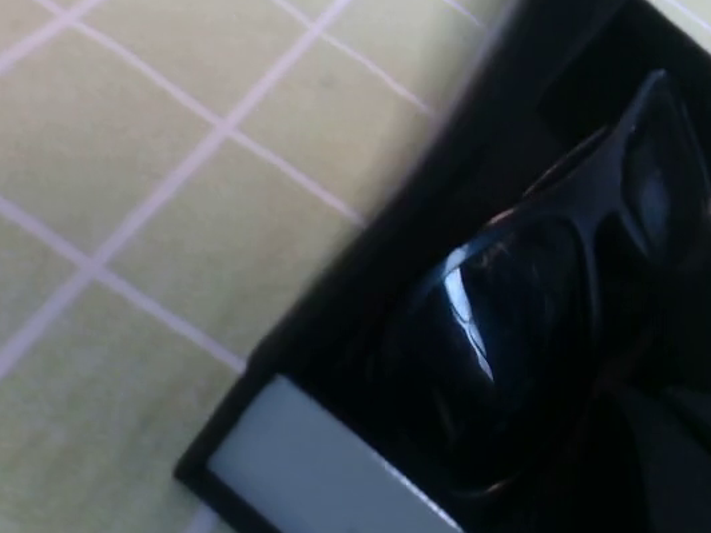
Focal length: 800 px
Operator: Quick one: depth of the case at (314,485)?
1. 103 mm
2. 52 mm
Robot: 1
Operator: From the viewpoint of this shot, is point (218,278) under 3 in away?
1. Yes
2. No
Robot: 2
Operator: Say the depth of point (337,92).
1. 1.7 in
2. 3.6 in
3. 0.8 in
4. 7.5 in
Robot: 4
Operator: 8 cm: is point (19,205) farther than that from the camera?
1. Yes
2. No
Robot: 1
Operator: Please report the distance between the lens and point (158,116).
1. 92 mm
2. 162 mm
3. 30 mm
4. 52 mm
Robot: 2
